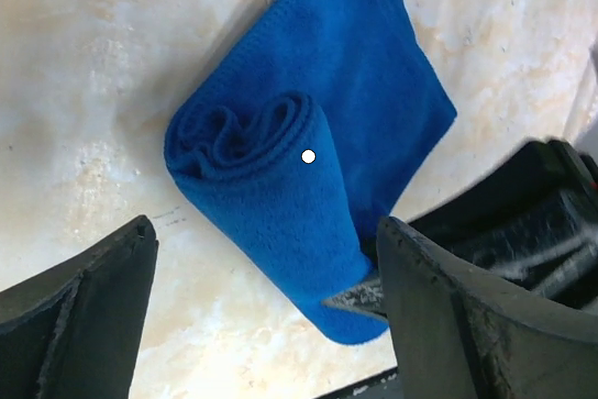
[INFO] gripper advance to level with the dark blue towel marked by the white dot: 35 mm
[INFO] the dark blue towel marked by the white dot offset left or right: right by 16 mm
